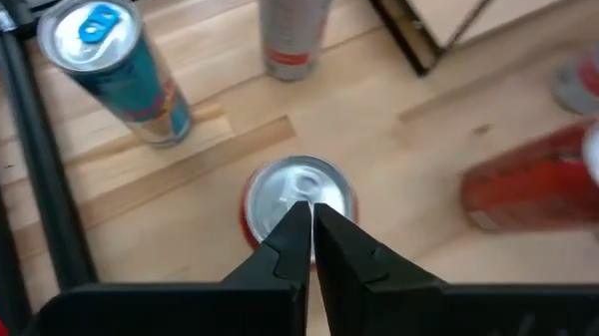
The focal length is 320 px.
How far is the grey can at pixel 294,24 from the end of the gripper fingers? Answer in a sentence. From the end effector fingertips to the grey can at pixel 294,24 it is 17.0 centimeters.
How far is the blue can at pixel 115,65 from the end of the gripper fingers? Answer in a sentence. From the end effector fingertips to the blue can at pixel 115,65 it is 13.5 centimeters.
